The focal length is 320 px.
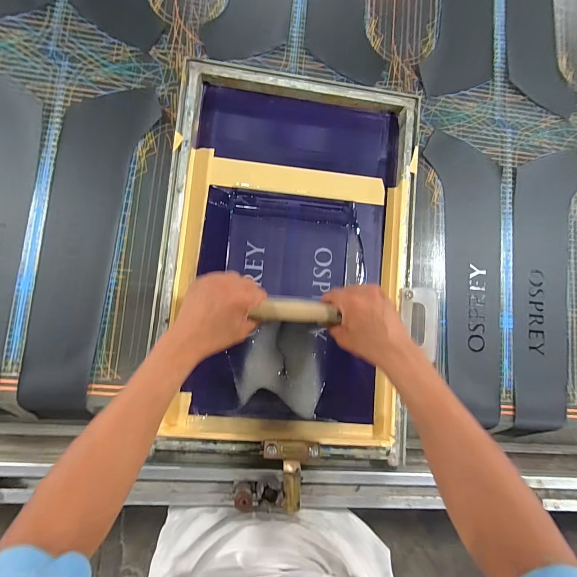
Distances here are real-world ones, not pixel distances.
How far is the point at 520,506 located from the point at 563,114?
2.378 ft

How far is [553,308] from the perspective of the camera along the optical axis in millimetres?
579

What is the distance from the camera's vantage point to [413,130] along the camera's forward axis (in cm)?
55.4

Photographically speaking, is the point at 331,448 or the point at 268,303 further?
the point at 331,448

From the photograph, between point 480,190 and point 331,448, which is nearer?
point 331,448

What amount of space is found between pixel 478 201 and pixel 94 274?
661 millimetres

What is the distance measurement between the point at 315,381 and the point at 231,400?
136mm

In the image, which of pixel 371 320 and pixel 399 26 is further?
pixel 399 26

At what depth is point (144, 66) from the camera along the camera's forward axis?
1.774ft

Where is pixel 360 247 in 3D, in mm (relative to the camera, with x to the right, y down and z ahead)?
(123, -70, 548)

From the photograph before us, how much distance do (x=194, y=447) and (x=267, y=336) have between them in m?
0.193

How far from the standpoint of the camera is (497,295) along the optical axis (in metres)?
0.566

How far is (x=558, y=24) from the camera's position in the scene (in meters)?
0.643

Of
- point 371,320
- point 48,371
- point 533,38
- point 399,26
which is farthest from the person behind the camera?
point 533,38

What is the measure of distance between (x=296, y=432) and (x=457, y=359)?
29.9 cm

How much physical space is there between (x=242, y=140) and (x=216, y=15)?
0.232 m

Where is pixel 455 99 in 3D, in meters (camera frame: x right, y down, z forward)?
(0.312, -0.354, 0.599)

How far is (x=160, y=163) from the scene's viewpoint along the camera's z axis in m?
0.526

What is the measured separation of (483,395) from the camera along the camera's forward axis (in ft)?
1.783

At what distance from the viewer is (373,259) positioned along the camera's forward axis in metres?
0.548

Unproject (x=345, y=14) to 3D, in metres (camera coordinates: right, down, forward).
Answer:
(0.110, -0.531, 0.620)

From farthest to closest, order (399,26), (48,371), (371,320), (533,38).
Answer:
(533,38) > (399,26) > (48,371) > (371,320)

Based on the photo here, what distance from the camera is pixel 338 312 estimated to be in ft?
1.351
